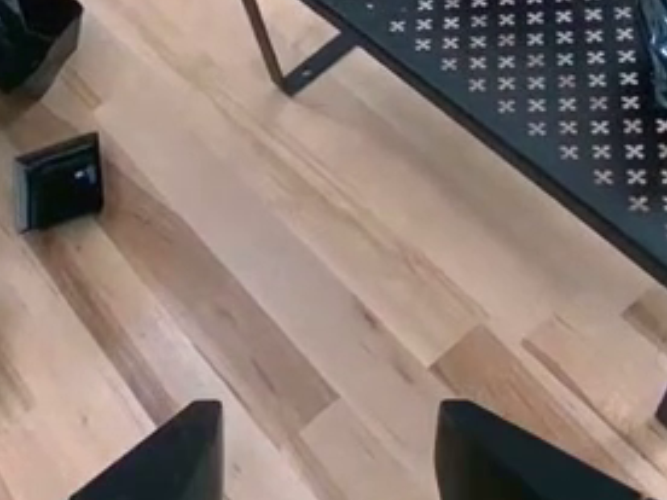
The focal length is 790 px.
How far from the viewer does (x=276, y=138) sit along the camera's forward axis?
50.3 cm

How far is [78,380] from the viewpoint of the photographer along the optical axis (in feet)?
1.463

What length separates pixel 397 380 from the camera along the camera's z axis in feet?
1.361

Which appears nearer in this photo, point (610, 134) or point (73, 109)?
point (610, 134)

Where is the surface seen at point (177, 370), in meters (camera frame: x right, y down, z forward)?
(-0.089, 0.069, 0.438)

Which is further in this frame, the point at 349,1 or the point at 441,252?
the point at 441,252

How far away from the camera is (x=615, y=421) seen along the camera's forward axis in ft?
1.269

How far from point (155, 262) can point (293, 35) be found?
0.186m

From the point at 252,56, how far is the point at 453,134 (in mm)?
153

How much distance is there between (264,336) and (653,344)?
0.660 ft

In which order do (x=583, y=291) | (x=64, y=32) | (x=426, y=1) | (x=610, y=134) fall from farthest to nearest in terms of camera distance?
(x=64, y=32) → (x=583, y=291) → (x=426, y=1) → (x=610, y=134)

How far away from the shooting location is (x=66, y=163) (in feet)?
1.675

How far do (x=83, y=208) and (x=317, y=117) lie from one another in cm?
16.1

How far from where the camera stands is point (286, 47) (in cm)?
53.7

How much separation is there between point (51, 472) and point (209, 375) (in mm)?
104

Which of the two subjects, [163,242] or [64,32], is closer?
[163,242]

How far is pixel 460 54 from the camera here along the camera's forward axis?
0.335m

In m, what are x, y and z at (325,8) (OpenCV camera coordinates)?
(-0.005, -0.110, 0.366)

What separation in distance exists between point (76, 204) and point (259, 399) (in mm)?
184

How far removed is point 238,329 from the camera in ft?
1.458

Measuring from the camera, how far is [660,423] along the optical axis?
383 millimetres

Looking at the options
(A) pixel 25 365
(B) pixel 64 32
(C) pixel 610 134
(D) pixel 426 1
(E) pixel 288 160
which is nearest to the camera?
(C) pixel 610 134

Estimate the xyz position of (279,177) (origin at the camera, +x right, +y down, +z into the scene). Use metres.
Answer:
(-0.035, -0.045, 0.490)
